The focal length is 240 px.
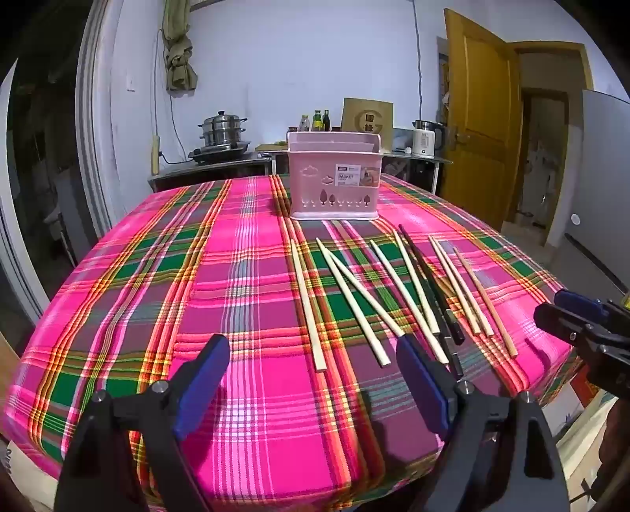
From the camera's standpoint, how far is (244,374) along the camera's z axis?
0.498 feet

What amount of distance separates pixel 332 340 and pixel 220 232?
0.248 meters

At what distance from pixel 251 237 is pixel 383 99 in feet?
5.613

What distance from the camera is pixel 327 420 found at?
0.409 feet

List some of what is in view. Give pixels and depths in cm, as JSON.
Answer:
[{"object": "steamer pot", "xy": [222, 130], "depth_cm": 116.3}, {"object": "pink plastic utensil basket", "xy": [334, 177], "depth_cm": 34.2}, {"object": "table", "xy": [158, 295], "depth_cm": 21.9}]

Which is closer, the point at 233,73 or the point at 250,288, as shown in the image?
the point at 250,288

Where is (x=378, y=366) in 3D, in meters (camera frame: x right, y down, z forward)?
(0.047, 0.067, 0.157)

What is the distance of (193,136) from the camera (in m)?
1.397

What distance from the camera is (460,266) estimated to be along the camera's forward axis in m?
0.263

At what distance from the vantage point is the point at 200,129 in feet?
4.534

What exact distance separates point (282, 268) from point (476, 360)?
210 millimetres

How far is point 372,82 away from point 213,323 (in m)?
1.858

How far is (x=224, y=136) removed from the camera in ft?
3.897

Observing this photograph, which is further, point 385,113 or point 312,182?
point 385,113

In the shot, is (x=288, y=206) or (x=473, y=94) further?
(x=473, y=94)

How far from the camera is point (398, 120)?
1476 mm

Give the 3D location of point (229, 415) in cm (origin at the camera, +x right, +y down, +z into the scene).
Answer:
(-5.0, 8.9, 12.4)

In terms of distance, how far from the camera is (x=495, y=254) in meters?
0.291
